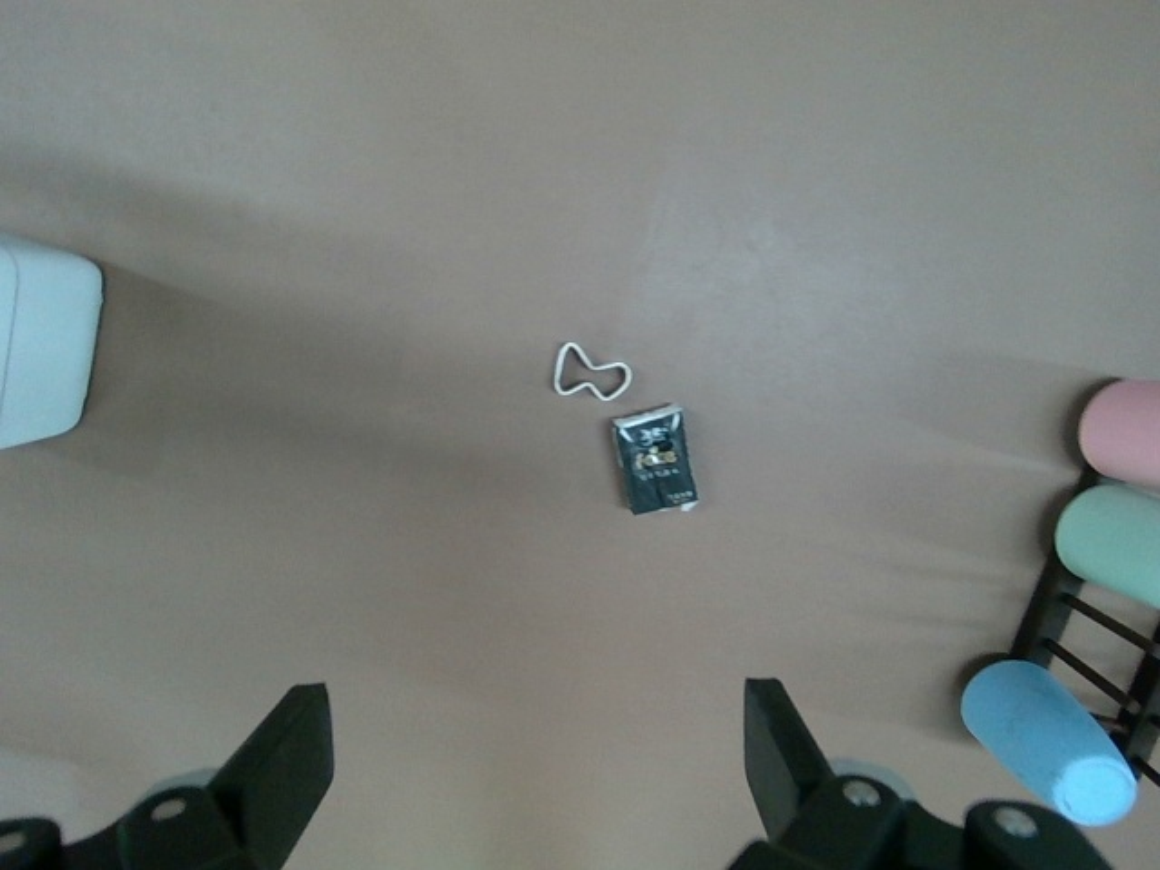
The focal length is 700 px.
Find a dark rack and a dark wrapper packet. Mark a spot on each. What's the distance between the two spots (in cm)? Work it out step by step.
Dark rack: pixel (1048, 606), depth ≈ 55.1 cm
Dark wrapper packet: pixel (657, 464), depth ≈ 52.4 cm
Gap in the image plane ≈ 33.4 cm
Depth gap = 55.1 - 52.4 = 2.7 cm
Straight-line distance = √(gap in the image plane² + depth gap²) = √(33.4² + 2.7²) = 33.5 cm
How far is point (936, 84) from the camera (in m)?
0.494
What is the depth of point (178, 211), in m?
0.526
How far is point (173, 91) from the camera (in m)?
0.511
